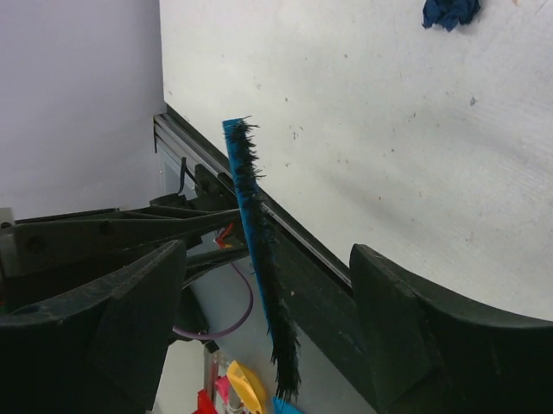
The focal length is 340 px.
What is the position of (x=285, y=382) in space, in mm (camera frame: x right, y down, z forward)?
(4, 60, 114)

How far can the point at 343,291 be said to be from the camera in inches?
16.66

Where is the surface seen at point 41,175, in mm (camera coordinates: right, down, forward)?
(-448, -59, 648)

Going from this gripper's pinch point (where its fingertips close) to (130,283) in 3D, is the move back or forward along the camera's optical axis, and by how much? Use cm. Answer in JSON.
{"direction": "back", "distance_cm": 5.5}

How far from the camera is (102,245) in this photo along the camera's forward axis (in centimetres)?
17.2

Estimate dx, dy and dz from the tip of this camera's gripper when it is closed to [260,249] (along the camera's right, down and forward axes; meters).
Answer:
(-0.002, -0.004, -0.032)

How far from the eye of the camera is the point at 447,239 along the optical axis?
29.1 centimetres

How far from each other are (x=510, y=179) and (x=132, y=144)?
69.1 centimetres

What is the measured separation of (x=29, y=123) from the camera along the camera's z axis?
0.59m

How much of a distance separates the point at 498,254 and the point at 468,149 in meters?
0.09

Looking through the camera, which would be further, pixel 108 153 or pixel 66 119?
pixel 108 153

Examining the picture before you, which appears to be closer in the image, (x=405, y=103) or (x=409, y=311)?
(x=409, y=311)

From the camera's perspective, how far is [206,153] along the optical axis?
1.960ft

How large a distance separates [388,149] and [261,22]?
215mm

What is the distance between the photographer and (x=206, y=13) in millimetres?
468

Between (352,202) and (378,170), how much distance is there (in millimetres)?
52

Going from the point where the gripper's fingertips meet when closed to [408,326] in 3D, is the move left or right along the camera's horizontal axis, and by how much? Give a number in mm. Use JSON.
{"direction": "right", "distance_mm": 38}

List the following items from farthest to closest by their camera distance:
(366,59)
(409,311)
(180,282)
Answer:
(366,59) > (180,282) > (409,311)

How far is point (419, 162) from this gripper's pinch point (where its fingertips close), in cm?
19.7

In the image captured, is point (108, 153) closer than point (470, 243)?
No

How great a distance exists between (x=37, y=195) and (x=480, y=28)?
755 millimetres

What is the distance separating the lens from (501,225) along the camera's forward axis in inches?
9.95

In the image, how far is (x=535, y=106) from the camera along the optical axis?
215mm

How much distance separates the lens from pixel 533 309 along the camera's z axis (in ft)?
0.83

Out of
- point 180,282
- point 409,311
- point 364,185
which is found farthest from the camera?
point 364,185

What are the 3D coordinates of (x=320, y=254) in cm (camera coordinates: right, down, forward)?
(5.9, 6.4, 44.4)

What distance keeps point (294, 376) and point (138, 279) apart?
0.199 ft
